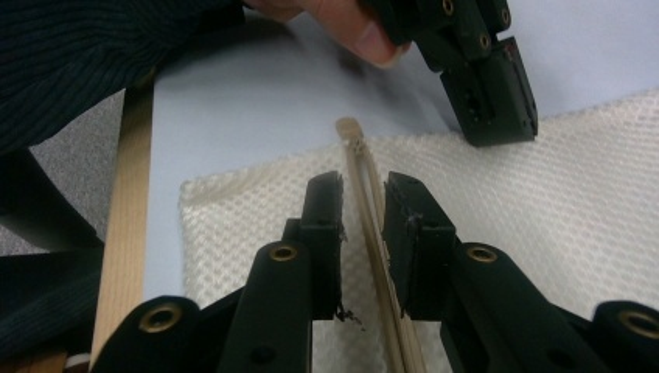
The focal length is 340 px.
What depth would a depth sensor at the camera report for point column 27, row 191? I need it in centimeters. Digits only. 25.3
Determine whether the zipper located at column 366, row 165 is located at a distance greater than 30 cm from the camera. Nope.
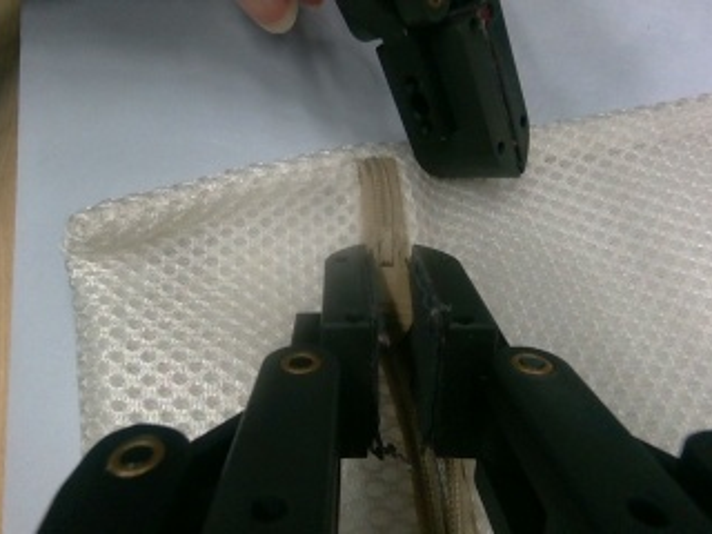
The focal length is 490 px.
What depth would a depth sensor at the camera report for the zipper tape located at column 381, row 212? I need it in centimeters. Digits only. 11.2
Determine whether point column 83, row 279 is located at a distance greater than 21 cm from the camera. Nope.
